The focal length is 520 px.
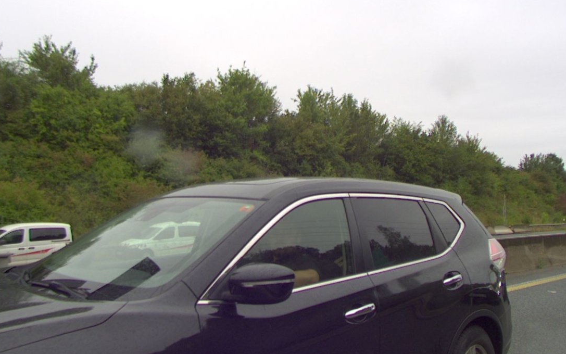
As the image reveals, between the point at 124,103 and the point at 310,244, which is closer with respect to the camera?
the point at 310,244

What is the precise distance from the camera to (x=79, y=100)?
37198 mm

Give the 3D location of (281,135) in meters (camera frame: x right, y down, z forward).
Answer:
(-0.15, -3.54, 46.13)

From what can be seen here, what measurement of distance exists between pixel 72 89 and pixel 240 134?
1539cm

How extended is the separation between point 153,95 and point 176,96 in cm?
202

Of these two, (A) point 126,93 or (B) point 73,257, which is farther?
(A) point 126,93

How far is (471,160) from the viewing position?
66.5 m

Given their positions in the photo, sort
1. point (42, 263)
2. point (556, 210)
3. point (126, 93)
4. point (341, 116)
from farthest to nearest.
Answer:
point (556, 210)
point (341, 116)
point (126, 93)
point (42, 263)

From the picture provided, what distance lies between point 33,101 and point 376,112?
37272 mm

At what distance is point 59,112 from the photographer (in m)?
33.7

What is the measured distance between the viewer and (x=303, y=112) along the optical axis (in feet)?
159

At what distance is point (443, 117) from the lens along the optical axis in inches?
2545

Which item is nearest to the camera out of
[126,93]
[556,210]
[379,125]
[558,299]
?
[558,299]

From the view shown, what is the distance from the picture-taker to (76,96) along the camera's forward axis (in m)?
35.0

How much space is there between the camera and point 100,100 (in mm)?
35419

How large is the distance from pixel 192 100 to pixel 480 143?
144 ft

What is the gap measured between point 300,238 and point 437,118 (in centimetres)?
6511

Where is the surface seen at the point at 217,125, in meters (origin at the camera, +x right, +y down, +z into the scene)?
(-5.08, -3.78, 39.61)

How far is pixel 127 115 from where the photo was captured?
37358 mm

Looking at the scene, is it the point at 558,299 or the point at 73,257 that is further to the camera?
the point at 558,299

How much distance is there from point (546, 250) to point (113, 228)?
45.0ft

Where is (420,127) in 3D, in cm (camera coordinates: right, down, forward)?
(1558, -534, 6040)

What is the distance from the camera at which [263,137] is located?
154ft
